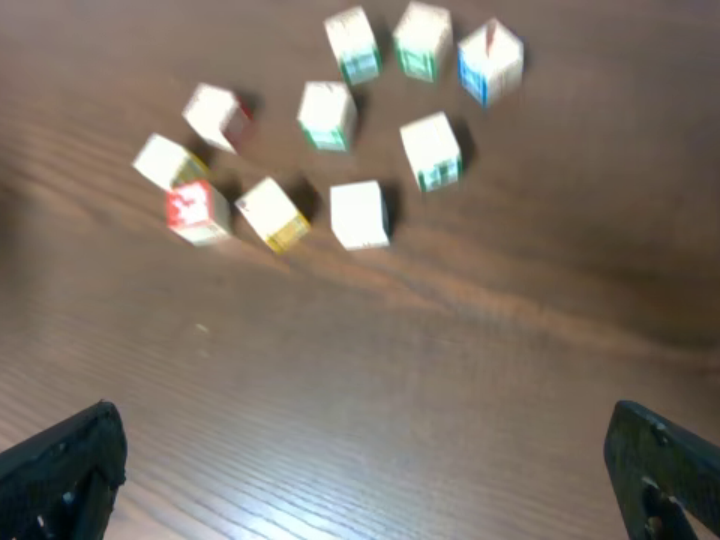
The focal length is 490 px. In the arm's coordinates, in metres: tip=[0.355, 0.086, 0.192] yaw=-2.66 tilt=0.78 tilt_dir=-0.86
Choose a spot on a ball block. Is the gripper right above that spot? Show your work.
Ball block: at (359, 215)
Spot straight below the gripper: (436, 438)
Error right in the image ≈ -0.037 m
Error up in the image ≈ 0.128 m
Image right, in the arm's axes = (cos(yaw), sin(yaw)) = (cos(-2.66), sin(-2.66)) = (-0.886, -0.463)
Image up, in the arm's axes = (-sin(yaw), cos(yaw)) = (0.463, -0.886)
Move = error right × image right + error up × image up = -0.037 × (-0.886, -0.463) + 0.128 × (0.463, -0.886) = (0.092, -0.096) m
New position = tip + move = (0.355, 0.086) + (0.092, -0.096) = (0.447, -0.010) m
Length of the move = √(0.092² + (-0.096)²) = 0.133 m
Lined up (within 0.02 m)? 0.133 ≥ 0.02, so no
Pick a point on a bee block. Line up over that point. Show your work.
Bee block: at (429, 143)
Spot straight below the gripper: (436, 438)
Error right in the image ≈ 0.007 m
Error up in the image ≈ 0.170 m
Image right, in the arm's axes = (cos(yaw), sin(yaw)) = (cos(-2.66), sin(-2.66)) = (-0.886, -0.463)
Image up, in the arm's axes = (-sin(yaw), cos(yaw)) = (0.463, -0.886)
Move = error right × image right + error up × image up = 0.007 × (-0.886, -0.463) + 0.170 × (0.463, -0.886) = (0.073, -0.154) m
New position = tip + move = (0.355, 0.086) + (0.073, -0.154) = (0.428, -0.068) m
Length of the move = √(0.073² + (-0.154)²) = 0.170 m
Lined up before moving (within 0.02 m)? 0.170 ≥ 0.02, so no
